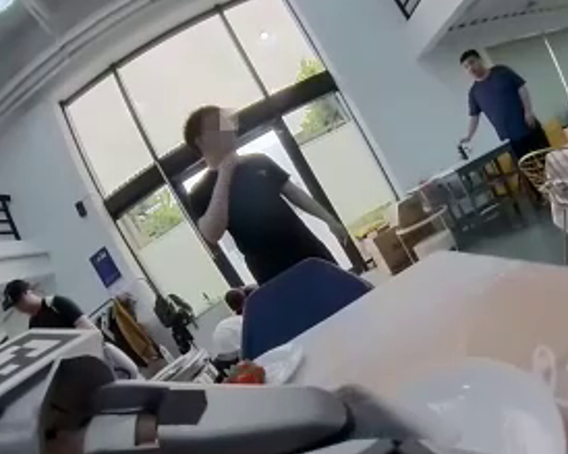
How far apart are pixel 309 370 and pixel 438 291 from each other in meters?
0.173

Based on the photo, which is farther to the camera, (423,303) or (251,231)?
(251,231)

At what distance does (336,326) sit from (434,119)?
4226 mm

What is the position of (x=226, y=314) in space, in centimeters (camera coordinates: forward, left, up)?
(394.4, 73.4, -104.9)

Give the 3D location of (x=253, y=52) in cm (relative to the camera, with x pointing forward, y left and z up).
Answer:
(431.3, 50.9, 236.1)

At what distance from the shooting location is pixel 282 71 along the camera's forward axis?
4275 mm

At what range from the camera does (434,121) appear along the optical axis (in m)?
3.841

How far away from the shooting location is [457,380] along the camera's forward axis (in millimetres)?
158

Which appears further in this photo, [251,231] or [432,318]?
[251,231]

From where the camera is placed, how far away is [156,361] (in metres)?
3.471

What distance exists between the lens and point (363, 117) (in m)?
3.956

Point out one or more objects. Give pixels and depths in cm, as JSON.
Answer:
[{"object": "plate", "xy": [484, 409], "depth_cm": 12.5}]

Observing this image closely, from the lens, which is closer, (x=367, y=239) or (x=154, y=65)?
(x=367, y=239)

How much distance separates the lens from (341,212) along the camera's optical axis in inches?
163.44

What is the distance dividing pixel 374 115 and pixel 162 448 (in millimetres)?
4298

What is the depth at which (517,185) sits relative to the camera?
9.028 feet

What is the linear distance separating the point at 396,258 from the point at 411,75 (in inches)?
99.98

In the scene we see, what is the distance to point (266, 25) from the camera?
430.6 cm
